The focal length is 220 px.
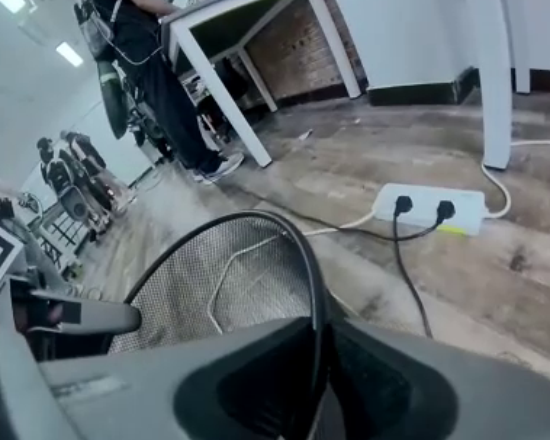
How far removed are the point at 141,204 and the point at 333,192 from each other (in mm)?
2550

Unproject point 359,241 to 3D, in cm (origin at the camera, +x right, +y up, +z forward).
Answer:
(17.8, -4.8, 44.0)

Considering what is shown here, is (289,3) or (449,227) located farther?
(289,3)

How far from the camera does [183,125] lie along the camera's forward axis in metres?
1.147

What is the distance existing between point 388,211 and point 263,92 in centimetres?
208.8

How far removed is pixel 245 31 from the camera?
1.381 metres

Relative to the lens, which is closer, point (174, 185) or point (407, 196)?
point (407, 196)

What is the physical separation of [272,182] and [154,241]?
2.603 feet

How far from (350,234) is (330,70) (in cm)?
128.0

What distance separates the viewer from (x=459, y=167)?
40.0cm

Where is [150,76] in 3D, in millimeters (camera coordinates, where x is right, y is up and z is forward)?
(-695, 737, 988)

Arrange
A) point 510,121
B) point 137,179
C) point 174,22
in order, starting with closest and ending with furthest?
point 510,121 < point 174,22 < point 137,179

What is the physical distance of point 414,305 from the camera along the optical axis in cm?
28.9

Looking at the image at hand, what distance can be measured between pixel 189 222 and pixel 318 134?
30.54 inches

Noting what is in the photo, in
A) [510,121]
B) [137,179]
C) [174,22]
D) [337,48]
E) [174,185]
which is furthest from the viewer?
[137,179]

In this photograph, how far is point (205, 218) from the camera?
3.323ft

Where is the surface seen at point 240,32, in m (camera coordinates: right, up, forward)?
(-0.320, 1.367, 1.324)

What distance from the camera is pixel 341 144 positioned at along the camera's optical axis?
0.801 meters

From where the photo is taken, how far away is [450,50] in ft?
1.527

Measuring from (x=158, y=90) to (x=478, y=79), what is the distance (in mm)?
1528

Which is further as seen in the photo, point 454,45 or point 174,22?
point 174,22

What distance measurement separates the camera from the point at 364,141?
0.723 m

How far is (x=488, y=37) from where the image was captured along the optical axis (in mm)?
180
